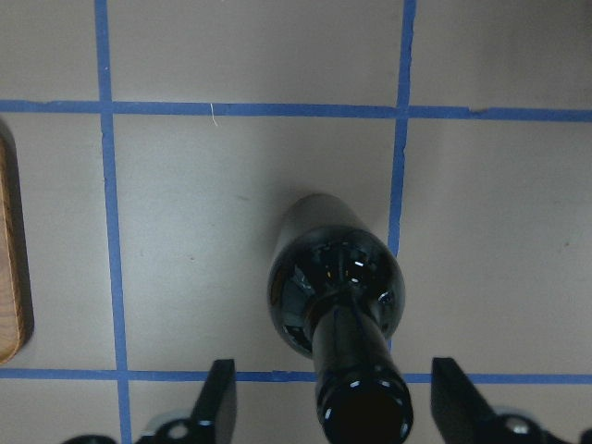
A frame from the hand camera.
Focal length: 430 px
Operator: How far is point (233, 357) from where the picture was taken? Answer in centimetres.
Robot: 39.4 cm
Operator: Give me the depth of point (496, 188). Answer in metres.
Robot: 0.365 m
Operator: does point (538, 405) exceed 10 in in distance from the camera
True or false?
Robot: True
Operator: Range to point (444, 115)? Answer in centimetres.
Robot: 35.3 cm
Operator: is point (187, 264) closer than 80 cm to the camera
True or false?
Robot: True
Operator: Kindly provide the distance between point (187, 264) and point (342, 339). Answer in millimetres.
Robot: 253 mm
